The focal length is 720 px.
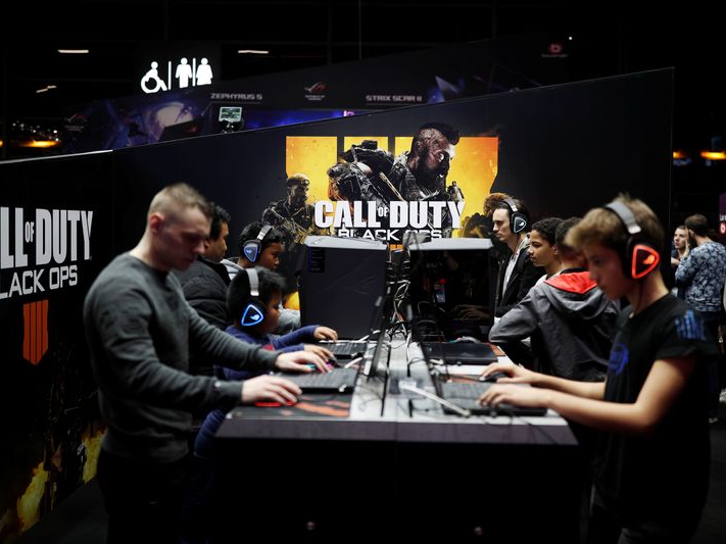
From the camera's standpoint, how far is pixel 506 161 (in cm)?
564

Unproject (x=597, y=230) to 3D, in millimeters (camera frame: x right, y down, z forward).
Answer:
(608, -108, 1882)

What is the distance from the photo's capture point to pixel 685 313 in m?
1.79

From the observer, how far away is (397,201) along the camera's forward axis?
18.9 feet

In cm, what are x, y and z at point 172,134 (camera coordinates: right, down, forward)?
(-218, -158, 824)

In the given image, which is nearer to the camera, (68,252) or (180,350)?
(180,350)

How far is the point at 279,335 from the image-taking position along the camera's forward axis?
3.87 meters

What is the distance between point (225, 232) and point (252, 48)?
20.9ft

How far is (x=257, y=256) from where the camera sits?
3.92m

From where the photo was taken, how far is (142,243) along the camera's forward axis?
204cm

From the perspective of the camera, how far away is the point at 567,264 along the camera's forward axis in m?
3.34

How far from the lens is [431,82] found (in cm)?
783

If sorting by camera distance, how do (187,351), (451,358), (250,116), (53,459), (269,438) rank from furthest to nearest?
1. (250,116)
2. (53,459)
3. (451,358)
4. (187,351)
5. (269,438)

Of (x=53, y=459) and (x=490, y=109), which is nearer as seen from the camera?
(x=53, y=459)

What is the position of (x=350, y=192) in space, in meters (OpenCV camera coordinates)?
(-0.10, -0.64, 5.78)

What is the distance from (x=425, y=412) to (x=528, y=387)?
333mm

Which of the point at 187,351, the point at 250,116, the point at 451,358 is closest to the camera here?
the point at 187,351

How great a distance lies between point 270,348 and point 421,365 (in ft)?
2.04

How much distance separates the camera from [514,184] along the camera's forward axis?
564 cm

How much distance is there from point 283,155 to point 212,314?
2.74 meters

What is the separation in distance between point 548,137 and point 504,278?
53.1 inches

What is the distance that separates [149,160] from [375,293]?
9.61 feet

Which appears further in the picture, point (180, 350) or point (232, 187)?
point (232, 187)
